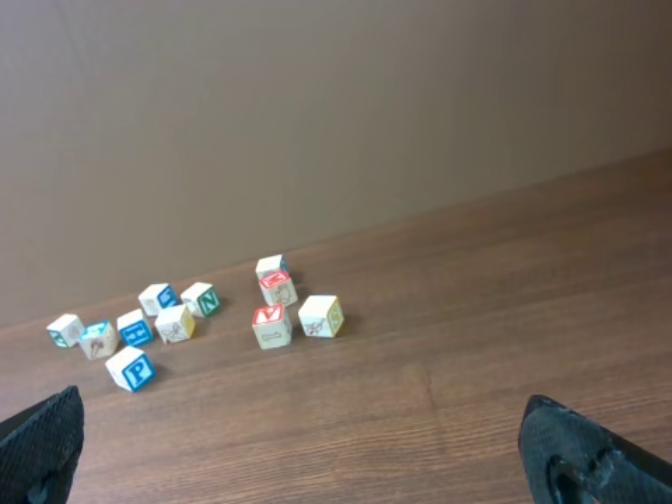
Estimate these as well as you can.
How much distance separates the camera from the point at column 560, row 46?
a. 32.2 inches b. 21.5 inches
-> b. 21.5 inches
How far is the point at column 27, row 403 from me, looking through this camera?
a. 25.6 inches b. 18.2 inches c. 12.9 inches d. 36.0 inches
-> b. 18.2 inches
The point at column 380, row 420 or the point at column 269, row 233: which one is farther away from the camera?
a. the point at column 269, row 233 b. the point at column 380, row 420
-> a. the point at column 269, row 233
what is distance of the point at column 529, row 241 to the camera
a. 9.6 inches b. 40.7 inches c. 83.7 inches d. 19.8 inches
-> d. 19.8 inches
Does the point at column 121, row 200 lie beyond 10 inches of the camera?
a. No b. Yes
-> b. Yes
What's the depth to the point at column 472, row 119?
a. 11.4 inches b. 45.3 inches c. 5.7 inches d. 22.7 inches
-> d. 22.7 inches
